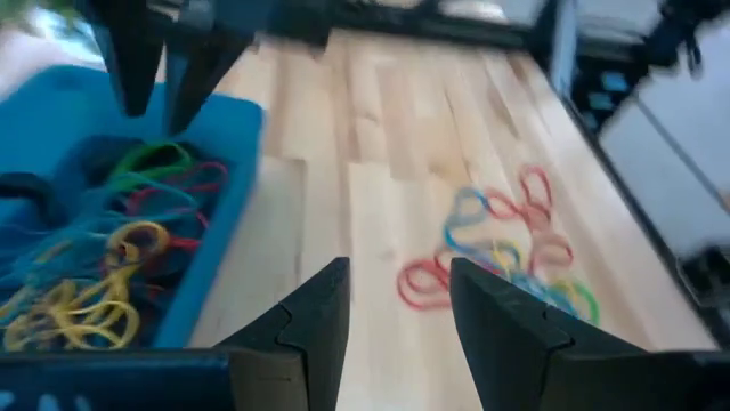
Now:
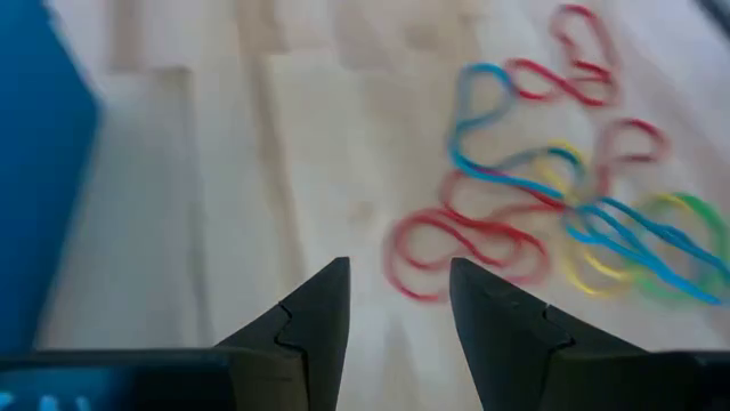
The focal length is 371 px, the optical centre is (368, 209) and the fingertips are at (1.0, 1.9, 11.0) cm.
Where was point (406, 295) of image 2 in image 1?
[409, 304]
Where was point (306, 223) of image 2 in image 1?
[356, 255]
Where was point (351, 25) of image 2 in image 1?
[400, 153]
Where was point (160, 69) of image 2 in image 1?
[290, 158]
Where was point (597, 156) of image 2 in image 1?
[530, 255]
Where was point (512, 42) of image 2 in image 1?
[492, 183]
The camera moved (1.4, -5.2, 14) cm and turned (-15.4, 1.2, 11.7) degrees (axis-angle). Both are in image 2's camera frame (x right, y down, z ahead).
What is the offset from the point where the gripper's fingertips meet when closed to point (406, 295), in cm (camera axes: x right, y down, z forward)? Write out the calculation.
In image 1: (409, 304)
Lens distortion: small
Without the rotation = (409, 304) rotated by (15.4, -1.2, -11.7) degrees = (408, 194)
Shift in y = 194 - 295 = -101 px
Pixels from centre = 194 - 209 = -15 px
Depth = (focal length * move down - pixels from centre * move ahead) / shift = (371 * (-5.2) - (-15) * 14) / (-101) = (-1929.2 - (-210)) / (-101) = -1719.2 / (-101) = 17.0 cm
Right of the camera = (x - centre x) * depth / focal length = (406 - 368) * 17.0 / 371 = 1.7 cm
Down from the camera = (y - centre y) * depth / focal length = (295 - 209) * 17.0 / 371 = 3.9 cm
Offset = (right, down, depth) - fingertips = (1.7, 3.9, 17.0) - (1.0, 1.9, 11.0) = (0.7, 2.0, 6.0) cm
If I closed now, would that point be between the fingertips? no
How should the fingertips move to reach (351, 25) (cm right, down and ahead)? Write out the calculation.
In image 1: (400, 153)
Lens distortion: small, but the parallax is too slight for a reliable depth
Estimated depth ≈ 23.5 cm
Right of the camera = (x - centre x) * depth / focal length = (351 - 368) * 23.5 / 371 = -1.1 cm
Down from the camera = (y - centre y) * depth / focal length = (25 - 209) * 23.5 / 371 = -11.7 cm
Offset = (right, down, depth) - fingertips = (-1.1, -11.7, 23.5) - (1.0, 1.9, 11.0) = (-2.1, -13.6, 12.5) cm
If I closed now, would that point be between the fingertips? no
